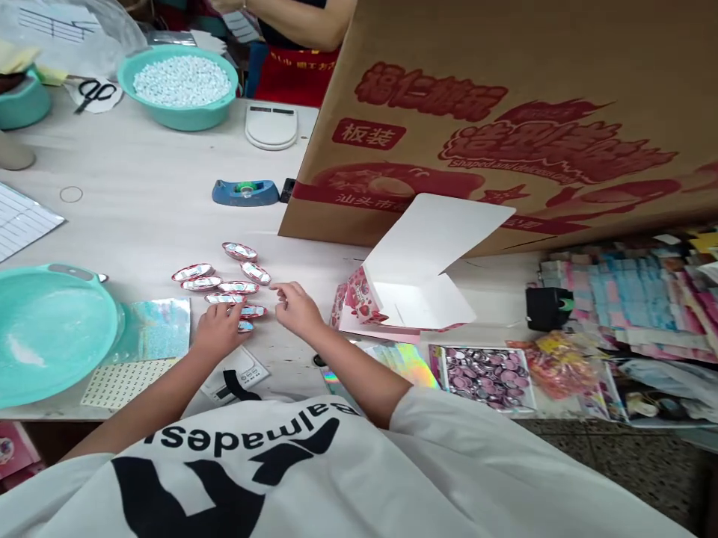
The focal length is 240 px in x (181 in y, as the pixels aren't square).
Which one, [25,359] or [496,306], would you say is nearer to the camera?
[25,359]

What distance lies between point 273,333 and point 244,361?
0.105 m

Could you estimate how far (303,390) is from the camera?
545mm

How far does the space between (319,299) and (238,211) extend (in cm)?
39.8

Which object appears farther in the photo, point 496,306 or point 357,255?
point 496,306

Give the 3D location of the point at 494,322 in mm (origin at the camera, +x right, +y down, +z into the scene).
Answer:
(364, 207, 858)

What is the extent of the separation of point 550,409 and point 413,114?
98.6 cm

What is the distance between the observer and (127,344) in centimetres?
40.1

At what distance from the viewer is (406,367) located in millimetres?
663

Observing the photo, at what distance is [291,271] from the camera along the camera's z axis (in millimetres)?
627

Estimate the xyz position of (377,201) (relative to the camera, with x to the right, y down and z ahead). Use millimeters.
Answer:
(26, -158, 448)

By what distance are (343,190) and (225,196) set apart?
1.144 ft

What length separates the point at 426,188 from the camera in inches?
16.31

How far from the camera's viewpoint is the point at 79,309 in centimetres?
36.3

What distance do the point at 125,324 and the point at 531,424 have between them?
6.930 ft

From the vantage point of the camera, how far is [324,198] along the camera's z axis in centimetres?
42.6

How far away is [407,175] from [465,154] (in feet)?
0.221

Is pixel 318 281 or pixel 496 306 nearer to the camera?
pixel 318 281

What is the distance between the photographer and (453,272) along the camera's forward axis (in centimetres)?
85.7

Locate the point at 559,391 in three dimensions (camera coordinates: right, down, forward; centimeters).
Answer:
(48.0, 41.9, 81.7)

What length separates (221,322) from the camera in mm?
392
